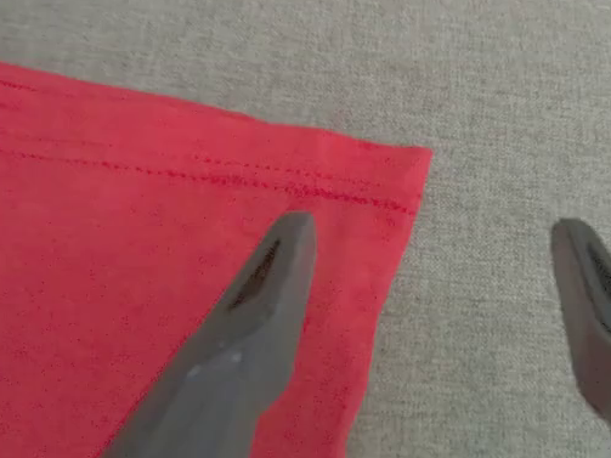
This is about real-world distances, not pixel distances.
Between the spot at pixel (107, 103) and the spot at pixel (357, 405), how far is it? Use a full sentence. From the spot at pixel (357, 405) to the spot at pixel (107, 103) it is 4.4 inches.
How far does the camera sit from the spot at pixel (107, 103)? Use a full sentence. Along the camera's viewing axis, the spot at pixel (107, 103) is 7.3 inches out.
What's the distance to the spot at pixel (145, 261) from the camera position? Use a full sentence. The spot at pixel (145, 261) has a depth from the camera of 7.0 inches.
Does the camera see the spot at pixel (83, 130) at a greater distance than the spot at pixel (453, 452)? Yes
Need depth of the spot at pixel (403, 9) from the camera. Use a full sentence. From the lens, the spot at pixel (403, 9) is about 7.1 inches away.
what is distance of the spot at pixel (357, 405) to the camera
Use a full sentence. The depth of the spot at pixel (357, 405) is 6.2 inches.
